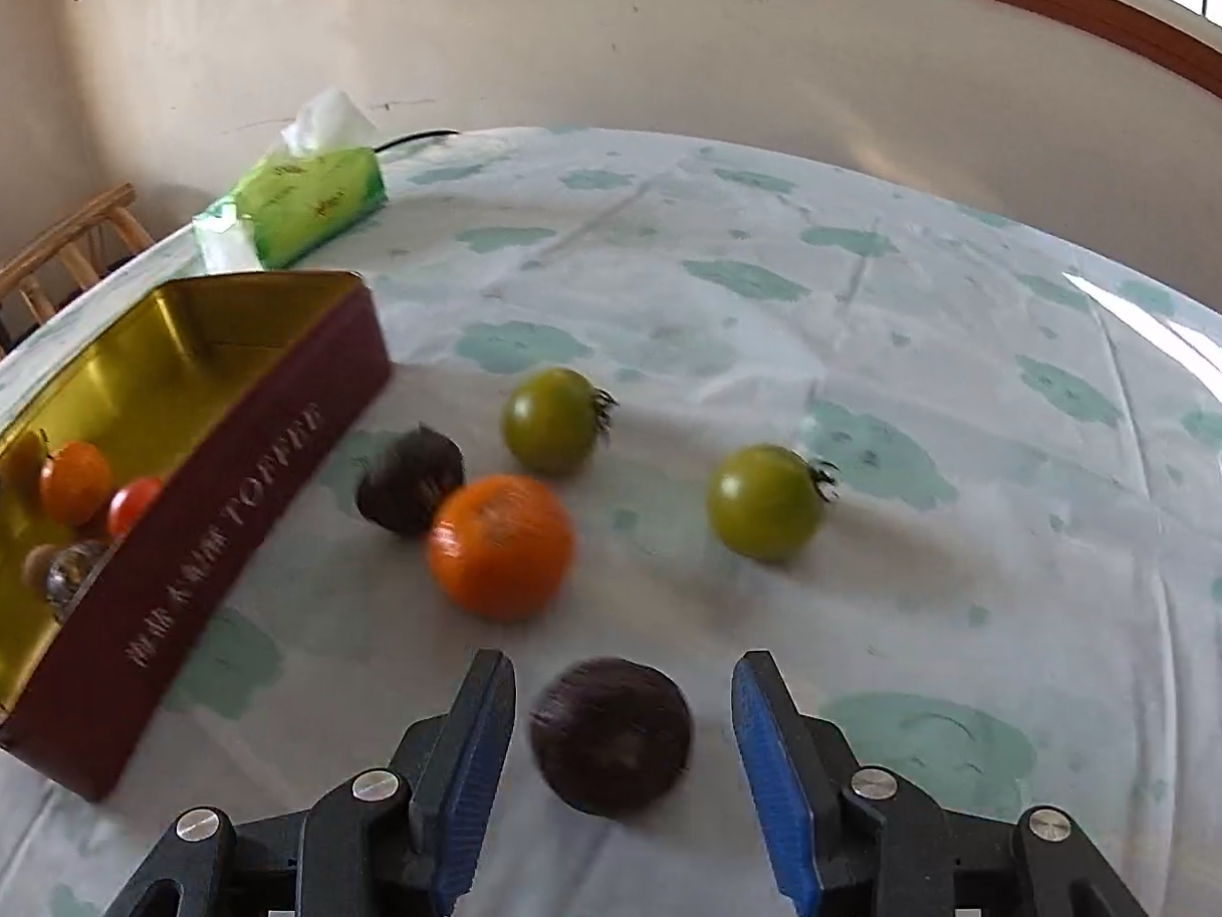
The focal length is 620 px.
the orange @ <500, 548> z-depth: 16.4 cm
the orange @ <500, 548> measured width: 4.0 cm
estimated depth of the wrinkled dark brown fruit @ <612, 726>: 13.2 cm
